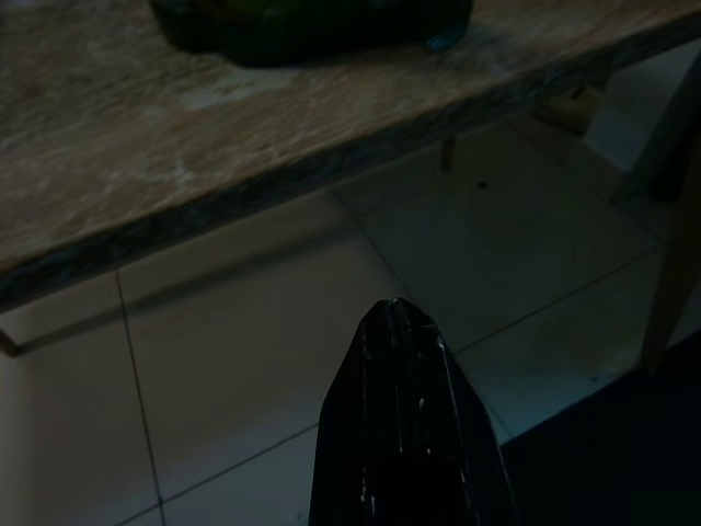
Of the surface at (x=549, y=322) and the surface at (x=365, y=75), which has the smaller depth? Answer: Closer: the surface at (x=365, y=75)
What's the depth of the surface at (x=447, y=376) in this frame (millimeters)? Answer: That's 77 mm.
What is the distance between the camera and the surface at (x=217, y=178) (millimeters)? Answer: The surface at (x=217, y=178) sits about 201 mm away.
